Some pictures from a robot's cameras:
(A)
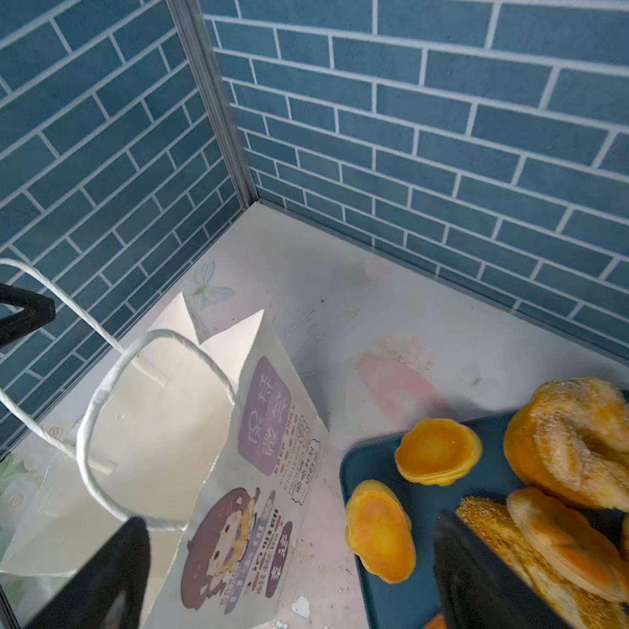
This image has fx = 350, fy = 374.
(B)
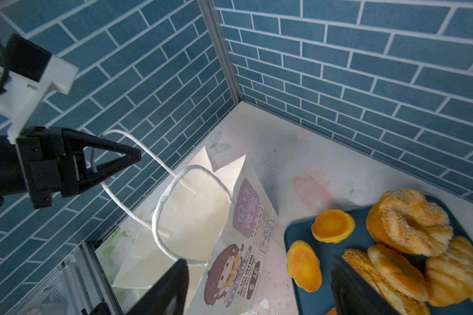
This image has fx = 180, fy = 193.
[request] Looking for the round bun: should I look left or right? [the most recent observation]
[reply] Right.
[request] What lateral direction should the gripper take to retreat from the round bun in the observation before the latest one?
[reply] Left.
